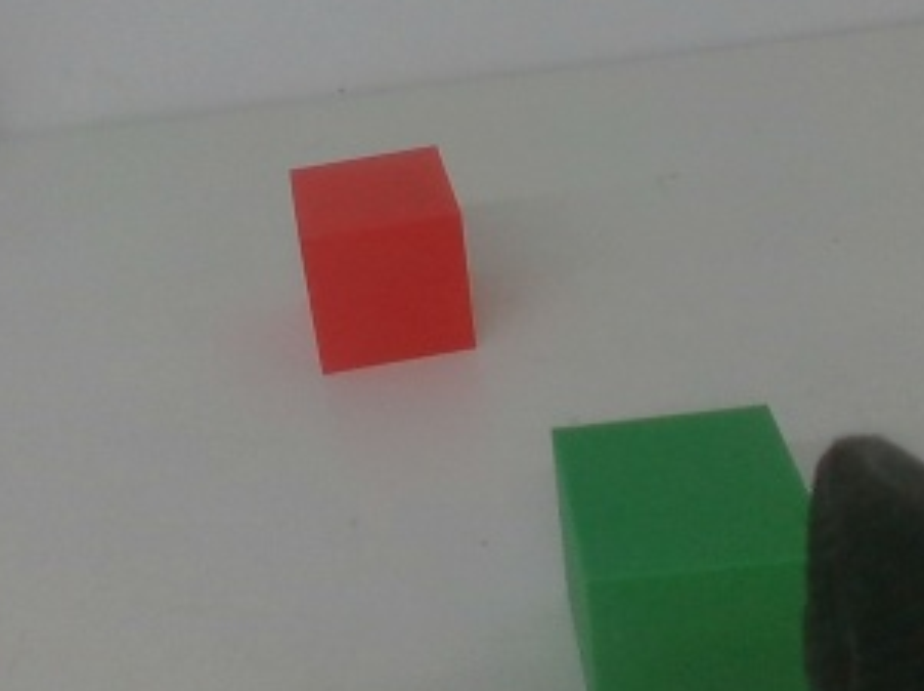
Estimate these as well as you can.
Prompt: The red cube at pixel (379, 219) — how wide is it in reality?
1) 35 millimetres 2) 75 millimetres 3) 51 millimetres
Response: 3)

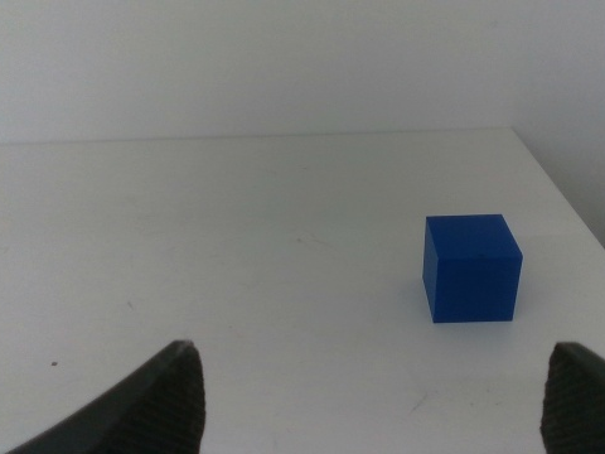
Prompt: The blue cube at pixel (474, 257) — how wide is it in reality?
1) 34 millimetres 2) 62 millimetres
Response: 2)

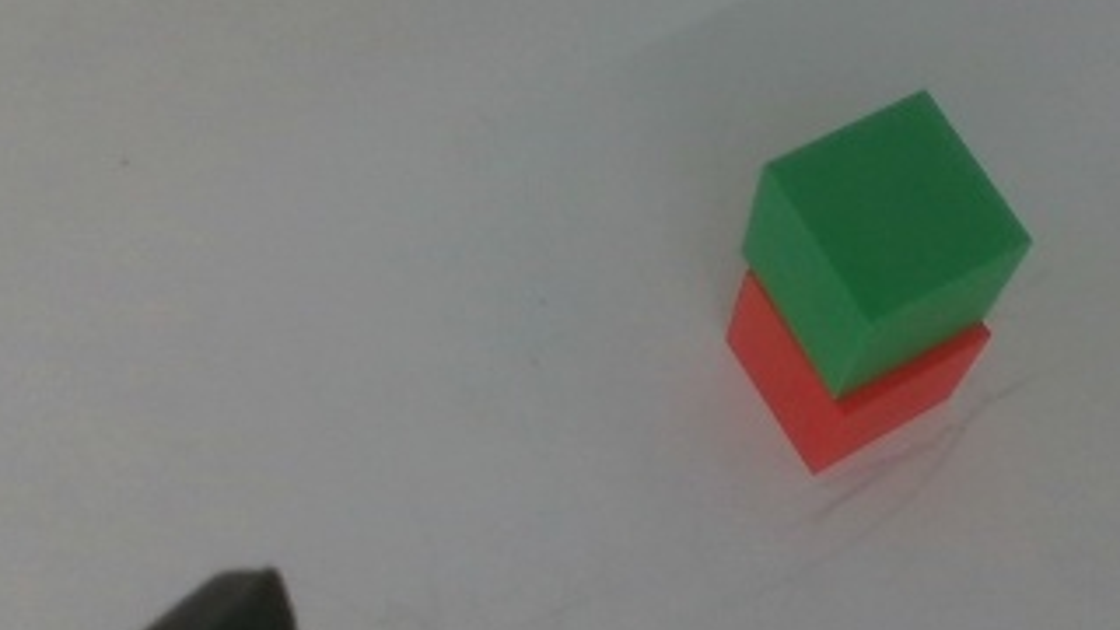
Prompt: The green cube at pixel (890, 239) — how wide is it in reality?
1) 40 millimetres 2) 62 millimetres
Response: 2)

